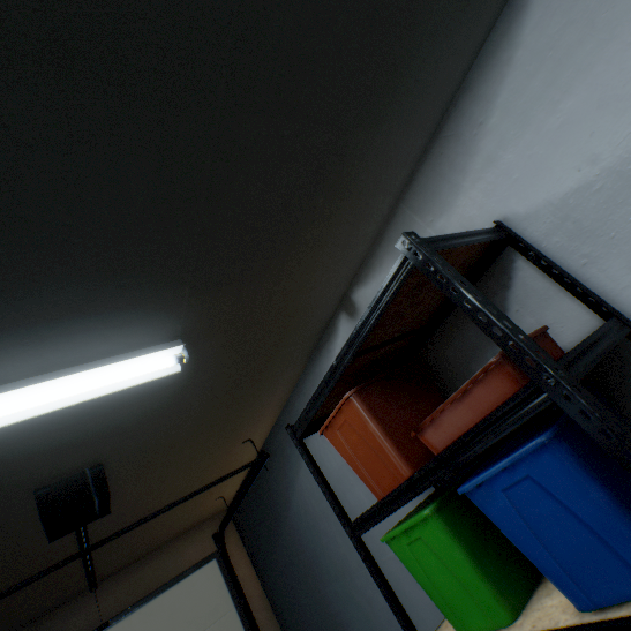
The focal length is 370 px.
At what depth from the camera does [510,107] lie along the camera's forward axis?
1311 millimetres

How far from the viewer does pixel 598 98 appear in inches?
44.1

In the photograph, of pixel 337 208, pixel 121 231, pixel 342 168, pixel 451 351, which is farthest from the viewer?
pixel 451 351

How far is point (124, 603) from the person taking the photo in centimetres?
390

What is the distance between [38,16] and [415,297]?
1.27 metres

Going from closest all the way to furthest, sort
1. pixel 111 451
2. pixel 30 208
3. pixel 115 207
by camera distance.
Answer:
pixel 30 208
pixel 115 207
pixel 111 451

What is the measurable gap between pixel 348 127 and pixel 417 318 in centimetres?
84

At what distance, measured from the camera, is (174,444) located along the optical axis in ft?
7.99

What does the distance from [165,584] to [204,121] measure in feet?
15.6

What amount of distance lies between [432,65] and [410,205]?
596 mm

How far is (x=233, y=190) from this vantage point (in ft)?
3.92

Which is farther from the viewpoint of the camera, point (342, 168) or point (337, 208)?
point (337, 208)

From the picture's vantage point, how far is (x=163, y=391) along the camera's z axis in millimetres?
1877

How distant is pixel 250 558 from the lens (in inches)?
177

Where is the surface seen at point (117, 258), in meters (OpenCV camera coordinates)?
(-0.62, -0.18, 1.14)

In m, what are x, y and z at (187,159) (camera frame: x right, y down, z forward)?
(-0.36, -0.44, 1.03)

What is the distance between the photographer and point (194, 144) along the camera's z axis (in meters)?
1.00

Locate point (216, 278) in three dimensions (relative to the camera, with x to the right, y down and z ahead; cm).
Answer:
(-40, -15, 147)

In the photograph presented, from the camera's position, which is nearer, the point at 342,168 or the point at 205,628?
the point at 342,168

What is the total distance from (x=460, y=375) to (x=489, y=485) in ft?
2.41

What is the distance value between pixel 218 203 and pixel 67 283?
0.52 m

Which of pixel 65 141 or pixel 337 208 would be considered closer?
pixel 65 141

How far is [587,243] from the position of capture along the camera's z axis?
1.23 meters
